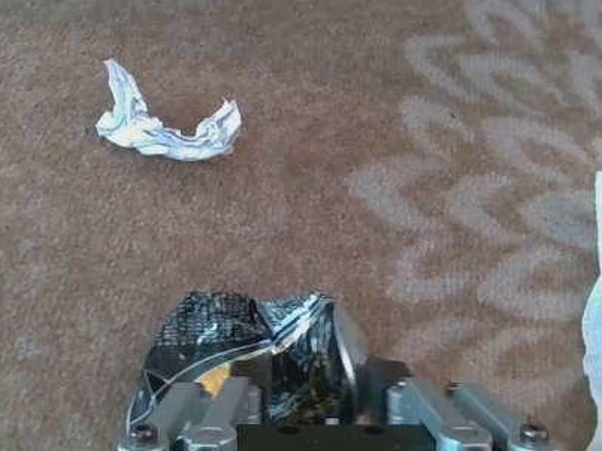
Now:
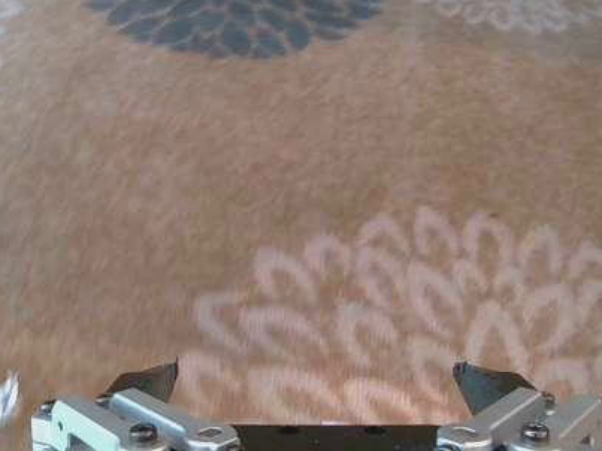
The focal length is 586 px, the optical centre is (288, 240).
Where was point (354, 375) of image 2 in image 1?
[601, 131]
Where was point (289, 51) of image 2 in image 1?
out of view
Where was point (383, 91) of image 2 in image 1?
out of view
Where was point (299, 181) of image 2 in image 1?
out of view
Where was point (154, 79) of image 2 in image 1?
out of view
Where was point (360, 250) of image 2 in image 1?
out of view
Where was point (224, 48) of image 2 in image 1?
out of view
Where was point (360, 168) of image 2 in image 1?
out of view
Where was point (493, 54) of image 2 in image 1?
out of view
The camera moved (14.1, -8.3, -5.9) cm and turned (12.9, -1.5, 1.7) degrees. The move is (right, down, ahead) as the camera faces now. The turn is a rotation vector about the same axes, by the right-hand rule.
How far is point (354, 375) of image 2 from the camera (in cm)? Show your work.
Same point in image 1: (601, 131)
Lens distortion: small
Without the rotation = (601, 131) rotated by (-12.9, 1.5, -1.7) degrees = (614, 254)
Parallax in x = 614 - 354 = 260 px
Pixels from centre = 614 - 288 = 326 px
Depth = (focal length * move right - pixels from centre * move ahead) / parallax = (586 * 14.1 - 326 * (-5.9)) / 260 = (8262.6 - (-1923.4)) / 260 = 10186 / 260 = 39.2 cm
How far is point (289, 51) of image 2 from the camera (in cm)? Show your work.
Same point in image 1: out of view, so can't triangulate
Depth ~ 60.4 cm
